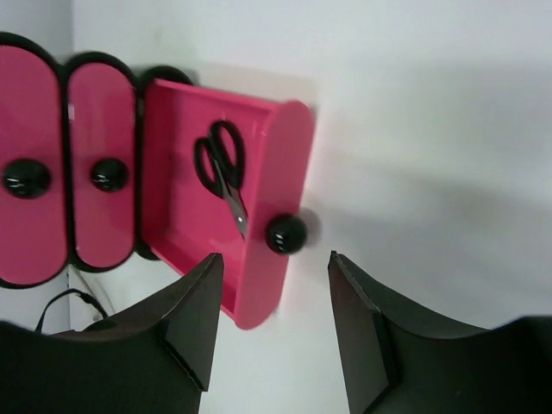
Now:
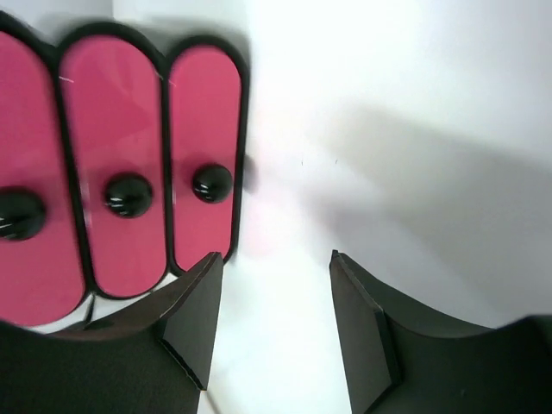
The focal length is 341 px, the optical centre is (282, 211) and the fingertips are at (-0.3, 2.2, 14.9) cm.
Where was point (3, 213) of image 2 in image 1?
[19, 175]
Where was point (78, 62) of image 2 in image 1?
[80, 79]
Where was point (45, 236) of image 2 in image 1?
[44, 202]
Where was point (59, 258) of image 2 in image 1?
[50, 223]
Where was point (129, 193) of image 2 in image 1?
[112, 171]
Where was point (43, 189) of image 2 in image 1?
[48, 164]
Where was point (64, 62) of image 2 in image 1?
[71, 79]
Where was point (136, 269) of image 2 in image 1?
[110, 242]
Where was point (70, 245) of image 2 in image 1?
[60, 213]
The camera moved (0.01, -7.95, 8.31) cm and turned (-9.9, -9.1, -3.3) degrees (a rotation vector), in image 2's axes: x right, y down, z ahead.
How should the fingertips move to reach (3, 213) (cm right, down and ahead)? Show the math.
In image 1: (19, 175)
Lens distortion: small
With the camera's turn undone = (19, 175) rotated by (9.9, 9.1, 3.3) degrees = (93, 108)
Disparity in y = 108 - 213 = -105 px
Pixels from centre = 108 - 211 = -103 px
Depth = (focal length * move down - pixels from centre * move ahead) / disparity = (341 * (-7.95) - (-103) * 8.31) / (-105) = (-2710.95 - (-855.93)) / (-105) = -1855.02 / (-105) = 17.7 cm
Right of the camera: about -14.7 cm
Down from the camera: about 0.1 cm
Offset = (right, down, depth) - fingertips = (-14.7, 0.1, 17.7) - (-0.3, 2.2, 14.9) = (-14.4, -2.1, 2.8) cm
Would the fingertips close on that exact spot? no
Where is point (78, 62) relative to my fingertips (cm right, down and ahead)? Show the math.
In image 1: (80, 79)
Lens distortion: small
With the camera's turn undone = (80, 79) rotated by (9.9, 9.1, 3.3) degrees = (143, 9)
Disparity in x = 143 - 78 = 65 px
Pixels from centre = 143 - 282 = -139 px
Depth = (focal length * move right - pixels from centre * move ahead) / disparity = (341 * 0.01 - (-139) * 8.31) / 65 = (3.41 - (-1155.09)) / 65 = 1158.5 / 65 = 17.8 cm
Right of the camera: about -10.8 cm
Down from the camera: about -7.9 cm
Offset = (right, down, depth) - fingertips = (-10.8, -7.9, 17.8) - (-0.3, 2.2, 14.9) = (-10.5, -10.1, 2.9) cm
Would the fingertips close on that exact spot? no
